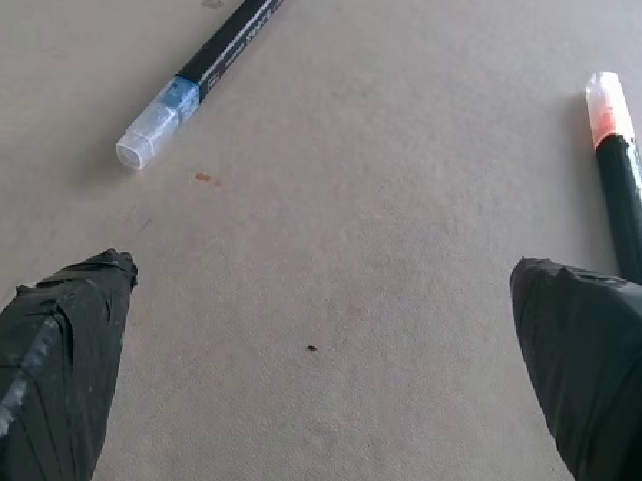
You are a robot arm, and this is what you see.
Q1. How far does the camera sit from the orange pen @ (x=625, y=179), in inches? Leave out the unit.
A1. 7.1

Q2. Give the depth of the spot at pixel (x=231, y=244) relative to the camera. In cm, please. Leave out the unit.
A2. 14.3

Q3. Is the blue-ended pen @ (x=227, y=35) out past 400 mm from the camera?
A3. nope

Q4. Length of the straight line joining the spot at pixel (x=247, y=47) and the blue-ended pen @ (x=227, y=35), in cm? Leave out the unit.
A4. 0.8

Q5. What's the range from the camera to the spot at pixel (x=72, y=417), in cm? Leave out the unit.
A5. 7.0

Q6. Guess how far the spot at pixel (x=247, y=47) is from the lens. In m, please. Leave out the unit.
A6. 0.186

